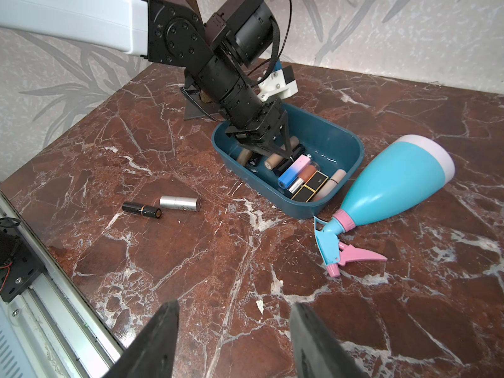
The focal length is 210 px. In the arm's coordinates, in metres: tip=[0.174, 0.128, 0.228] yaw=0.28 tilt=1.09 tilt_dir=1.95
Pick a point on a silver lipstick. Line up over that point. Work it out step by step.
Silver lipstick: at (180, 202)
Where the gripper would land: (267, 338)
Error right in the picture ≈ -0.141 m
Error up in the picture ≈ 0.197 m
Picture right, in the arm's axes = (cos(yaw), sin(yaw)) = (cos(0.28), sin(0.28)) = (0.961, 0.276)
Picture up, in the arm's axes = (-sin(yaw), cos(yaw)) = (-0.276, 0.961)
Move = error right × picture right + error up × picture up = -0.141 × (0.961, 0.276) + 0.197 × (-0.276, 0.961) = (-0.190, 0.150) m
New position = tip + move = (0.174, 0.128) + (-0.190, 0.150) = (-0.016, 0.278) m
Distance to move = √((-0.190)² + 0.150²) = 0.242 m
Lined up before moving (within 0.02 m)? 0.242 ≥ 0.02, so no
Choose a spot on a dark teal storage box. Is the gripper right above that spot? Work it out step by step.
Dark teal storage box: at (307, 206)
Where the gripper would land: (267, 338)
Error right in the picture ≈ 0.071 m
Error up in the picture ≈ 0.140 m
Picture right, in the arm's axes = (cos(yaw), sin(yaw)) = (cos(0.28), sin(0.28)) = (0.961, 0.276)
Picture up, in the arm's axes = (-sin(yaw), cos(yaw)) = (-0.276, 0.961)
Move = error right × picture right + error up × picture up = 0.071 × (0.961, 0.276) + 0.140 × (-0.276, 0.961) = (0.030, 0.154) m
New position = tip + move = (0.174, 0.128) + (0.030, 0.154) = (0.204, 0.282) m
Distance to move = √(0.030² + 0.154²) = 0.157 m
Lined up (within 0.02 m)? 0.157 ≥ 0.02, so no
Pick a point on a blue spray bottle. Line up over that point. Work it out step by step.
Blue spray bottle: at (395, 186)
Where the gripper would land: (267, 338)
Error right in the picture ≈ 0.187 m
Error up in the picture ≈ 0.153 m
Picture right, in the arm's axes = (cos(yaw), sin(yaw)) = (cos(0.28), sin(0.28)) = (0.961, 0.276)
Picture up, in the arm's axes = (-sin(yaw), cos(yaw)) = (-0.276, 0.961)
Move = error right × picture right + error up × picture up = 0.187 × (0.961, 0.276) + 0.153 × (-0.276, 0.961) = (0.137, 0.199) m
New position = tip + move = (0.174, 0.128) + (0.137, 0.199) = (0.311, 0.327) m
Distance to move = √(0.137² + 0.199²) = 0.242 m
Lined up before moving (within 0.02 m)? 0.242 ≥ 0.02, so no
